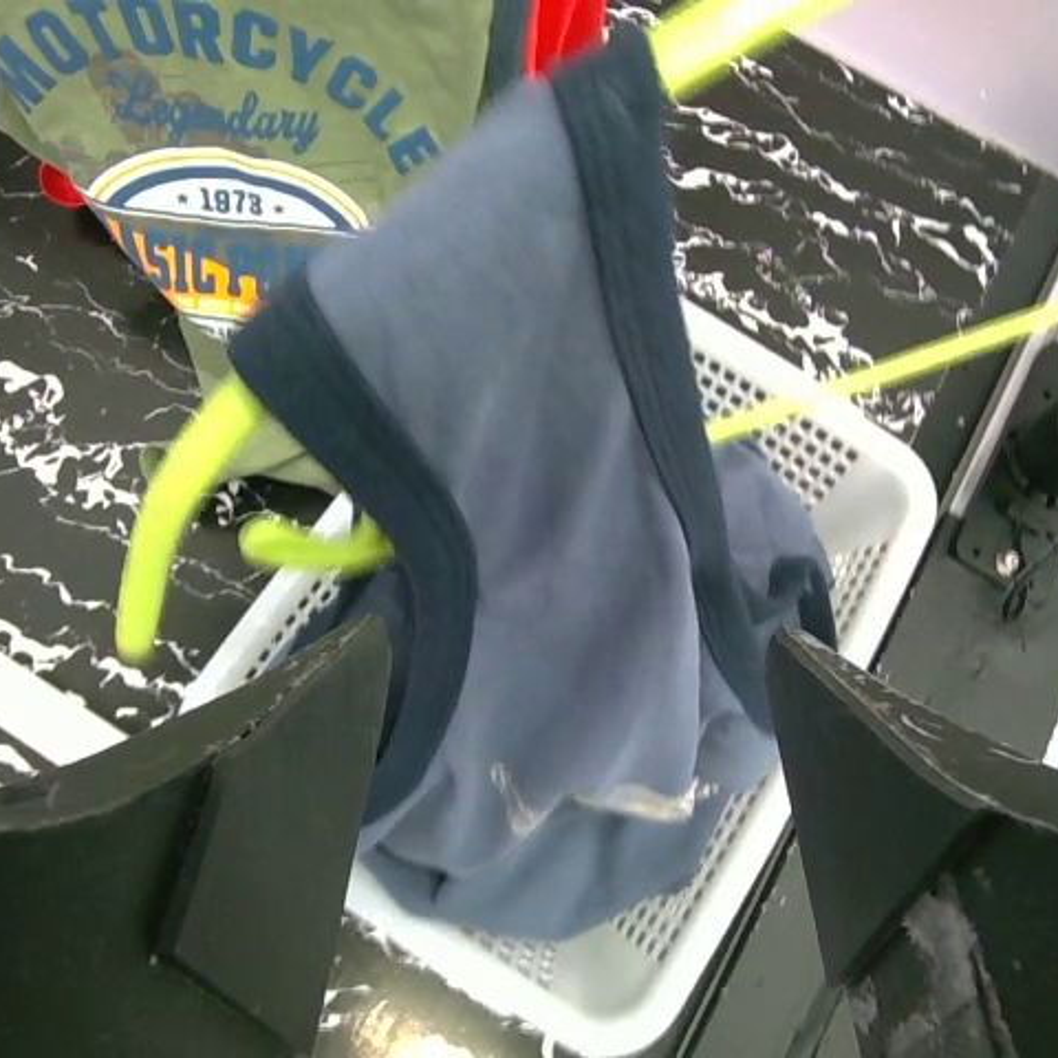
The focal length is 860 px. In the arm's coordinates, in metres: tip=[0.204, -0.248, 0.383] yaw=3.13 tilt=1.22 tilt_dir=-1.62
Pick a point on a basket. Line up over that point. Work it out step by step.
Basket: at (611, 990)
Spot straight below the gripper: (508, 790)
Gap right in the picture ~ 0.048 m
Gap up in the picture ~ -0.093 m
Picture right, in the arm's axes = (cos(yaw), sin(yaw)) = (cos(3.13), sin(3.13)) = (-1.000, 0.012)
Picture up, in the arm's axes = (-sin(yaw), cos(yaw)) = (-0.012, -1.000)
Move = gap right * picture right + gap up * picture up = 0.048 * (-1.000, 0.012) + (-0.093) * (-0.012, -1.000) = (-0.047, 0.094) m
Target = tip + move = (0.204, -0.248) + (-0.047, 0.094) = (0.157, -0.154) m
Distance to move = sqrt((-0.047)**2 + 0.094**2) = 0.105 m
Lined up to begin with (within 0.02 m)? 0.105 >= 0.02, so no
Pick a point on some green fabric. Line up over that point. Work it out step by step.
Green fabric: at (232, 137)
Spot straight below the gripper: (508, 790)
Gap right in the picture ~ -0.163 m
Gap up in the picture ~ 0.308 m
Picture right, in the arm's axes = (cos(yaw), sin(yaw)) = (cos(3.13), sin(3.13)) = (-1.000, 0.012)
Picture up, in the arm's axes = (-sin(yaw), cos(yaw)) = (-0.012, -1.000)
Move = gap right * picture right + gap up * picture up = -0.163 * (-1.000, 0.012) + 0.308 * (-0.012, -1.000) = (0.159, -0.310) m
Target = tip + move = (0.204, -0.248) + (0.159, -0.310) = (0.363, -0.558) m
Distance to move = sqrt(0.159**2 + (-0.310)**2) = 0.348 m
Lined up to begin with (within 0.02 m)? 0.348 >= 0.02, so no
